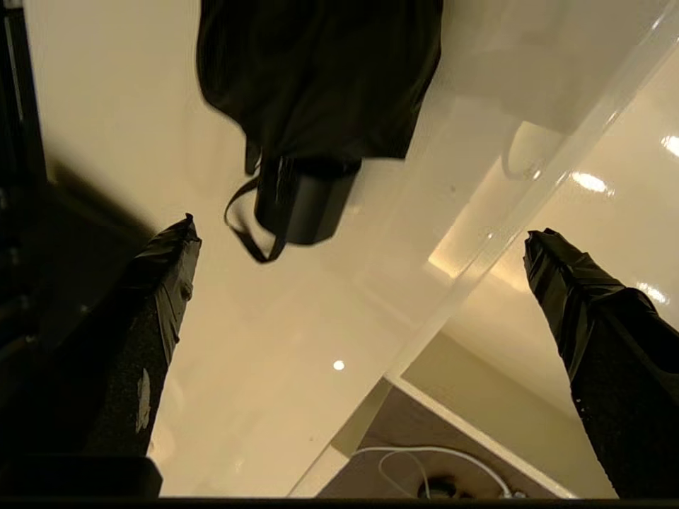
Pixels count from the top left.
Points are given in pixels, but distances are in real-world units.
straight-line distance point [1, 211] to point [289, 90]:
28 centimetres.
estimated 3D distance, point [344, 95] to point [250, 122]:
3 centimetres.
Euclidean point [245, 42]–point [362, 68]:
3 centimetres.
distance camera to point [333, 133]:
15 centimetres.
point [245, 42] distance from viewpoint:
12 centimetres.
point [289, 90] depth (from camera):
13 centimetres.
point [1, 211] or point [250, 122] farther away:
Point [1, 211].
